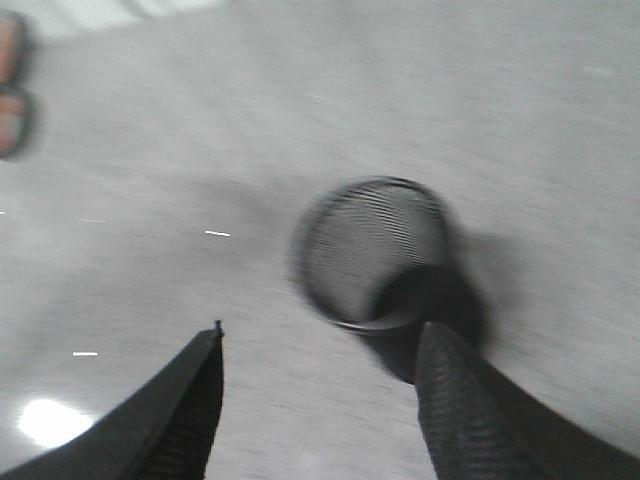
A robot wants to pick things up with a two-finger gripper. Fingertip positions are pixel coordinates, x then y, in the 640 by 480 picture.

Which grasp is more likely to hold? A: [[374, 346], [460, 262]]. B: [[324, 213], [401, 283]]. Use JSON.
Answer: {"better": "B", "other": "too_narrow"}

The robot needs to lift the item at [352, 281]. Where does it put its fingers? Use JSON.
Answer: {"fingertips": [[351, 362], [484, 246]]}

